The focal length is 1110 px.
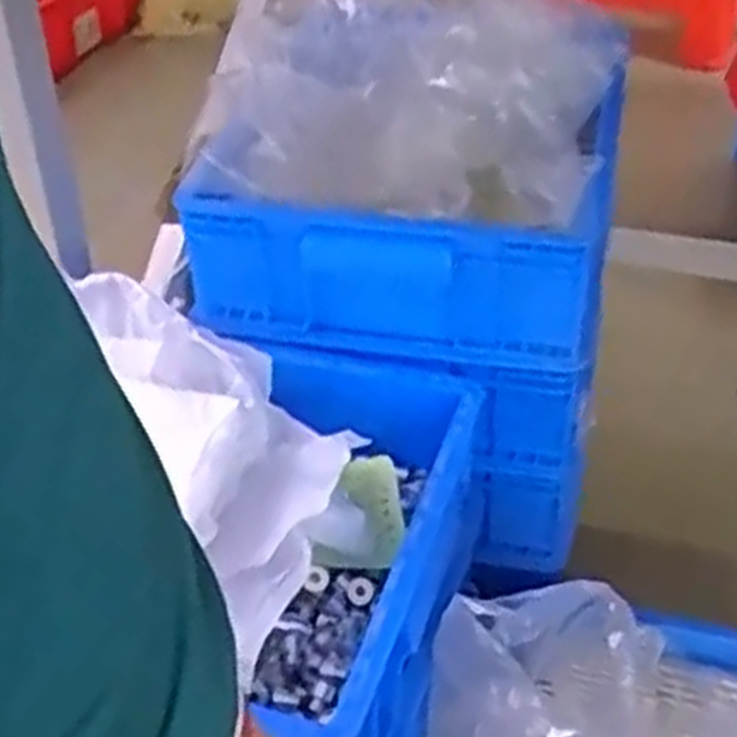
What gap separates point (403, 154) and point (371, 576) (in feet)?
1.099

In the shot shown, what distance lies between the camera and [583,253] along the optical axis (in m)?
0.728

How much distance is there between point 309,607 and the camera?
68.8 cm

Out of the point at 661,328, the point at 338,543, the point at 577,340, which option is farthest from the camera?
the point at 661,328

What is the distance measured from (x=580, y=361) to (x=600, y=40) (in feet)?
1.012

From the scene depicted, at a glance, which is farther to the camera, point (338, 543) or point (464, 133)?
point (464, 133)

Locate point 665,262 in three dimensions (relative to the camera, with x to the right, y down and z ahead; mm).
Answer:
(336, -120, 1254)

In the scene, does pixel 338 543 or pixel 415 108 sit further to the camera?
pixel 415 108

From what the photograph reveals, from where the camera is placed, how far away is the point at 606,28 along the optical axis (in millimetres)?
946

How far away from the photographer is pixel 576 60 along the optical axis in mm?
861

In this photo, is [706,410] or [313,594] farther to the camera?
[706,410]

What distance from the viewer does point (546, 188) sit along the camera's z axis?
2.532 ft

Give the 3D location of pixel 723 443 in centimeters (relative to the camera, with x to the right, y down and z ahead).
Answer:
(39.7, 8.4, 124.6)

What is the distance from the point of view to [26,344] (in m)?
0.219

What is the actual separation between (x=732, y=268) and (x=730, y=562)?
1.175 feet

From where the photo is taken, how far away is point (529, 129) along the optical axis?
0.850 metres

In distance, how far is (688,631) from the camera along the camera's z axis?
842mm

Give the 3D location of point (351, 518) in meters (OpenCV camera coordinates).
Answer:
(-0.011, 0.093, 0.693)

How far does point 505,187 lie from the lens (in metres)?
0.806

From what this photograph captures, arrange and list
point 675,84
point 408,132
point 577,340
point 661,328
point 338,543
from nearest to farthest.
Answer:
1. point 338,543
2. point 577,340
3. point 408,132
4. point 661,328
5. point 675,84

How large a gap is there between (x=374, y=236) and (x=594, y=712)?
0.358 metres

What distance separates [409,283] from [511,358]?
9.3 cm

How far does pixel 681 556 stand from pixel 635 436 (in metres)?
0.210
